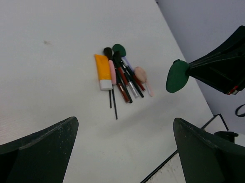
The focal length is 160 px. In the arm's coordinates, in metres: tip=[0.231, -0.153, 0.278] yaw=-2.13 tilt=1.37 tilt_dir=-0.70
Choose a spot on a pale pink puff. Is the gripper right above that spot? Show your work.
Pale pink puff: at (140, 74)
Going straight down, the gripper lands at: (57, 152)
Error right in the image ~ 0.210 m
Error up in the image ~ 0.270 m
Image right, in the arm's axes = (cos(yaw), sin(yaw)) = (cos(-2.13), sin(-2.13)) = (-0.531, -0.848)
Image up, in the arm's axes = (-sin(yaw), cos(yaw)) = (0.848, -0.531)
Move = error right * image right + error up * image up = 0.210 * (-0.531, -0.848) + 0.270 * (0.848, -0.531) = (0.117, -0.321) m
New position = tip + move = (0.231, -0.153) + (0.117, -0.321) = (0.348, -0.474) m
Distance to move = sqrt(0.117**2 + (-0.321)**2) = 0.342 m
Lined up (within 0.02 m)? 0.342 >= 0.02, so no
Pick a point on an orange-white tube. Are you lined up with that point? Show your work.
Orange-white tube: at (102, 72)
Going straight down, the gripper lands at: (57, 152)
Error right in the image ~ 0.074 m
Error up in the image ~ 0.227 m
Image right, in the arm's axes = (cos(yaw), sin(yaw)) = (cos(-2.13), sin(-2.13)) = (-0.531, -0.848)
Image up, in the arm's axes = (-sin(yaw), cos(yaw)) = (0.848, -0.531)
Move = error right * image right + error up * image up = 0.074 * (-0.531, -0.848) + 0.227 * (0.848, -0.531) = (0.153, -0.183) m
New position = tip + move = (0.231, -0.153) + (0.153, -0.183) = (0.384, -0.336) m
Distance to move = sqrt(0.153**2 + (-0.183)**2) = 0.239 m
Lined up (within 0.02 m)? 0.239 >= 0.02, so no
